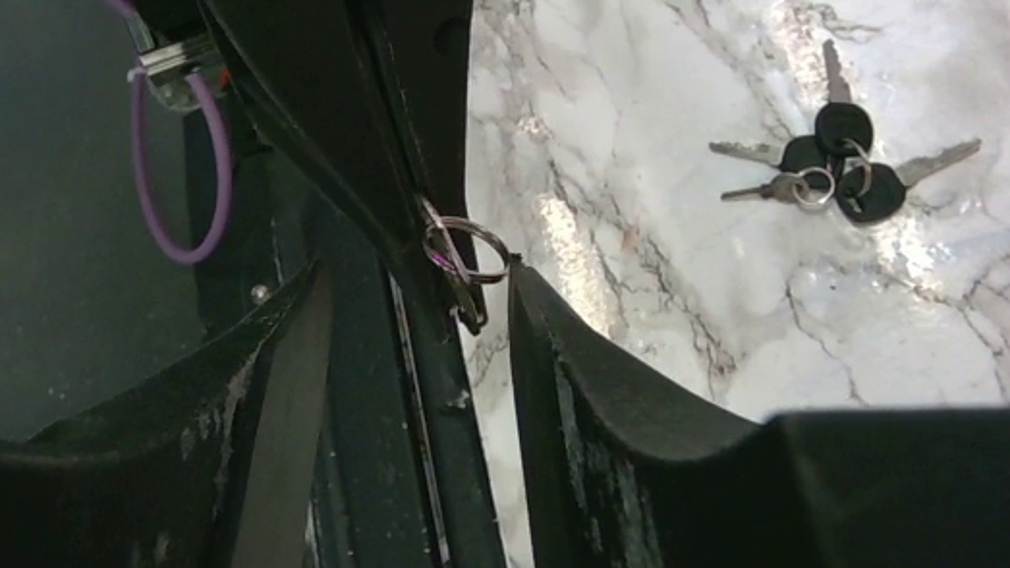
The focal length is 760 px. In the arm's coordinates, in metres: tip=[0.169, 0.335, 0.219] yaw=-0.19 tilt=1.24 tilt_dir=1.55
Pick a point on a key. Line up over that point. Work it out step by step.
Key: pixel (462, 275)
Going straight down, the gripper lands at: (476, 303)
Error right in the image ≈ -0.001 m
Error up in the image ≈ 0.005 m
Image right, in the arm's axes = (cos(yaw), sin(yaw)) = (cos(-0.19), sin(-0.19)) = (0.982, -0.189)
Image up, in the arm's axes = (-sin(yaw), cos(yaw)) = (0.189, 0.982)
Move = error right × image right + error up × image up = -0.001 × (0.982, -0.189) + 0.005 × (0.189, 0.982) = (0.000, 0.005) m
New position = tip + move = (0.169, 0.335) + (0.000, 0.005) = (0.169, 0.340) m
Length of the move = √(0.000² + 0.005²) = 0.005 m
Lined up to begin with (within 0.02 m)? 0.005 < 0.02, so yes
